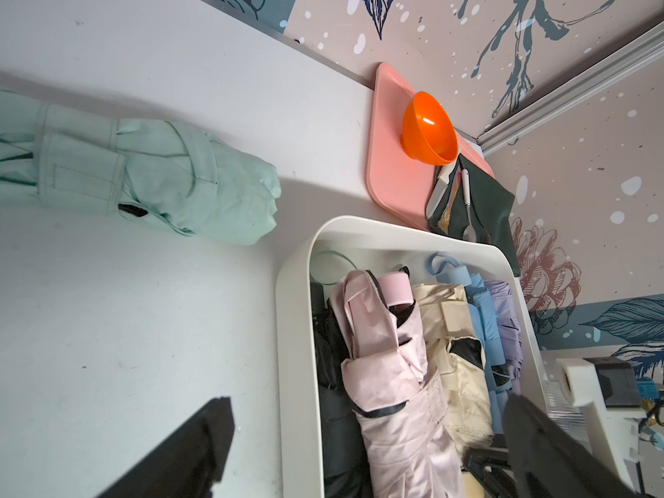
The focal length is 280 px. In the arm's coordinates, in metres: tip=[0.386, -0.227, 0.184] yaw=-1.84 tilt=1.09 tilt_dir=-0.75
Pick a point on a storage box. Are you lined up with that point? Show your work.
Storage box: at (297, 372)
Spot straight below the gripper: (217, 397)
Error right in the image ≈ 0.036 m
Error up in the image ≈ 0.015 m
Image right, in the arm's axes = (cos(yaw), sin(yaw)) = (cos(-1.84), sin(-1.84)) = (-0.266, -0.964)
Image up, in the arm's axes = (-sin(yaw), cos(yaw)) = (0.964, -0.266)
Move = error right * image right + error up * image up = 0.036 * (-0.266, -0.964) + 0.015 * (0.964, -0.266) = (0.005, -0.039) m
New position = tip + move = (0.386, -0.227) + (0.005, -0.039) = (0.391, -0.266) m
Length of the move = sqrt(0.005^2 + (-0.039)^2) = 0.039 m
Lined up (within 0.02 m)? 0.039 >= 0.02, so no
